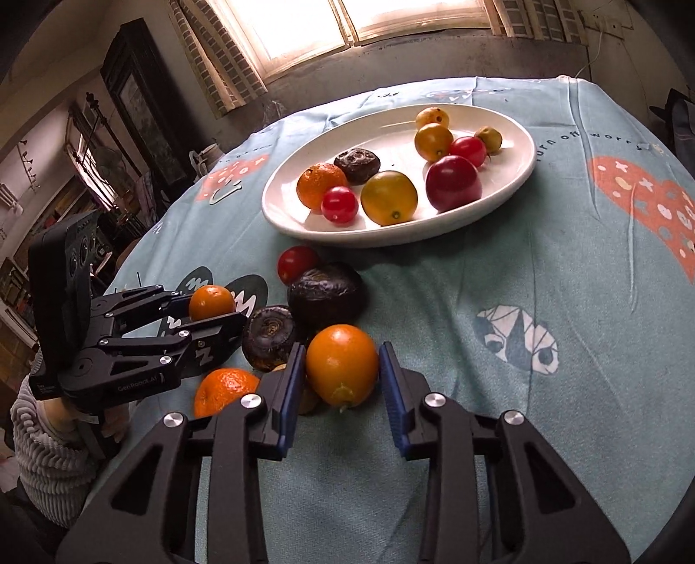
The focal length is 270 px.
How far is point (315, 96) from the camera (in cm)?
98.0
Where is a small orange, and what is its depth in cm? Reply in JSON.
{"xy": [223, 386], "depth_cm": 11.2}
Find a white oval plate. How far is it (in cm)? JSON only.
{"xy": [387, 132], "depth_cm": 28.7}
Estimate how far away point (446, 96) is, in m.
0.311
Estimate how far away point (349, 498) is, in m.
0.088
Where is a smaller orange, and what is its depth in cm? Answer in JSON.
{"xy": [322, 177], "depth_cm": 20.6}
